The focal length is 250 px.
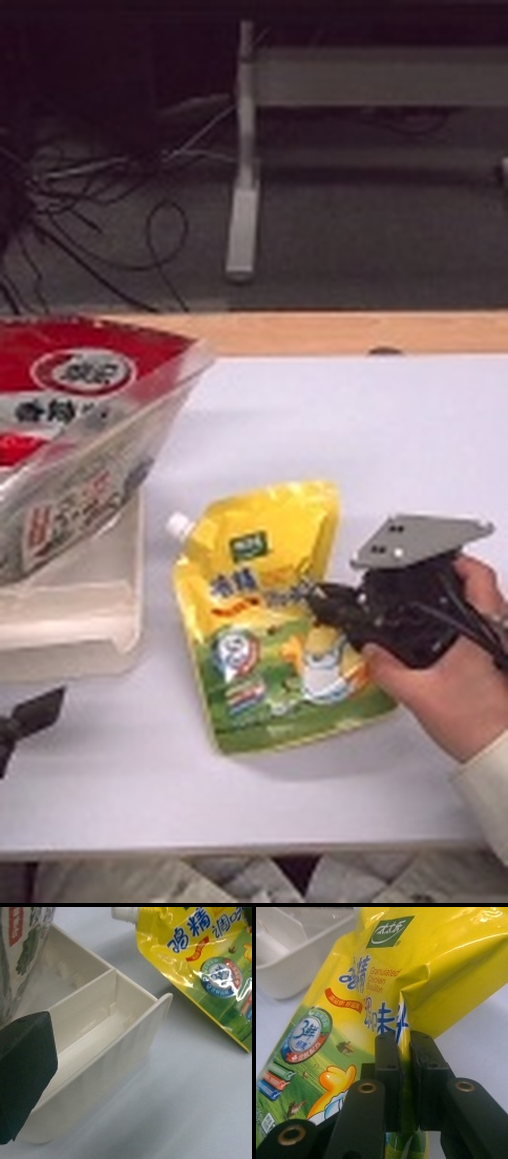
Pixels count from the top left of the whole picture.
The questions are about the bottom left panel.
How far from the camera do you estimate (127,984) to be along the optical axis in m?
0.210

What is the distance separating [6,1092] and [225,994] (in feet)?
0.701

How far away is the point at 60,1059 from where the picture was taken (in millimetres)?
219

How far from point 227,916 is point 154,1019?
150mm

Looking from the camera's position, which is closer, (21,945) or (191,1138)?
(21,945)

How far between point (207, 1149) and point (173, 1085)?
0.056 meters

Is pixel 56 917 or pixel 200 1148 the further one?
pixel 56 917

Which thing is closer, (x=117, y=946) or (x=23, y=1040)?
(x=23, y=1040)

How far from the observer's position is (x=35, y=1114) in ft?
0.361

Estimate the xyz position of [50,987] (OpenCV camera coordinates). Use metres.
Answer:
(-0.079, -0.048, 0.268)

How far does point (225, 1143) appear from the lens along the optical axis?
186mm

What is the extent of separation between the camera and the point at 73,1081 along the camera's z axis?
11.6cm

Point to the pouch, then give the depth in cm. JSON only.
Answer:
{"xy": [232, 967], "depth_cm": 23.4}

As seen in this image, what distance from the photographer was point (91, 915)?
358mm

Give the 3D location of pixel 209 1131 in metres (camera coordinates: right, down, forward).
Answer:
(0.067, 0.079, 0.190)

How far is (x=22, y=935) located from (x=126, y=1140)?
0.151 metres

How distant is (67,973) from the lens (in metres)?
0.269

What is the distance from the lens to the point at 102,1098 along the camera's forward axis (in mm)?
202
